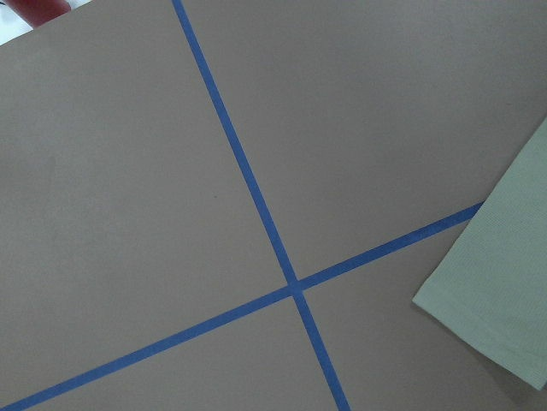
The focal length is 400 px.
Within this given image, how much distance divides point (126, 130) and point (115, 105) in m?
0.034

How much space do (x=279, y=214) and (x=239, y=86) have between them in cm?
14.5

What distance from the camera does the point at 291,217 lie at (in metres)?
0.386

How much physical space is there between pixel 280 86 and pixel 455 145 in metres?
0.183

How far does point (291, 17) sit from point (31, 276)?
38.6cm

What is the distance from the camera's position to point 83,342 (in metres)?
0.389

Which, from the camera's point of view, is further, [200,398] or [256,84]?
[256,84]

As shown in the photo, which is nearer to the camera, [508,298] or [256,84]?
[508,298]

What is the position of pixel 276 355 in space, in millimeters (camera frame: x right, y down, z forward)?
(2, 135, 363)

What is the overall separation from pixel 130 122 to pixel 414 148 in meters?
0.296

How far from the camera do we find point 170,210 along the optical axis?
40.4cm

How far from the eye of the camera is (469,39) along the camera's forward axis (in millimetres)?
397

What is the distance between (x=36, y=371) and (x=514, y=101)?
1.750ft

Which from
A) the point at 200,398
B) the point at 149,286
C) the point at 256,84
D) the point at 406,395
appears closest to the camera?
the point at 406,395

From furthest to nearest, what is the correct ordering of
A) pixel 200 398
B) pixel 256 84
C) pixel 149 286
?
pixel 256 84
pixel 149 286
pixel 200 398

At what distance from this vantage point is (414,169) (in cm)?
37.9

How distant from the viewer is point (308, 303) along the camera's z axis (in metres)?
0.368

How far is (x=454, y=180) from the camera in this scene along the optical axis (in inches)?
14.66

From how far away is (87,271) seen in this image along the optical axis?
1.320 ft

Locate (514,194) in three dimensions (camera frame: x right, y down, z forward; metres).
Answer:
(0.218, -0.012, 0.361)

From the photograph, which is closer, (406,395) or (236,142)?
(406,395)

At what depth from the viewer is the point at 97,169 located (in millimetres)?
424

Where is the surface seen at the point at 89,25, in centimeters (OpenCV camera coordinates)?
(-21.5, -21.3, 46.2)
